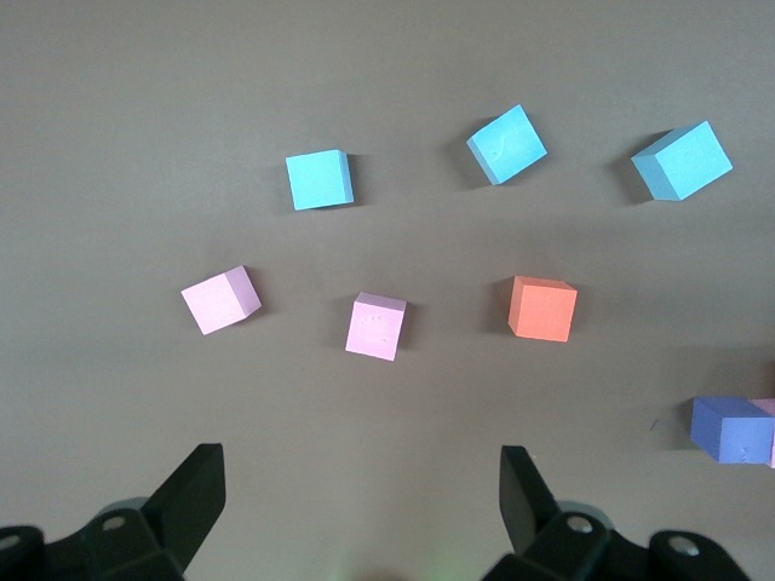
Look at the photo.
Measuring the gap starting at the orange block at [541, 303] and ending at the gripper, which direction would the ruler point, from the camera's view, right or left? left
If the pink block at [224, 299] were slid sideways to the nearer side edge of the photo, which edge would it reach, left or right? left
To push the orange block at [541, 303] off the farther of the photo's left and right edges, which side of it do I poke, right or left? right
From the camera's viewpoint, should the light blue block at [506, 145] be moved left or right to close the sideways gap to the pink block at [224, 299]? left
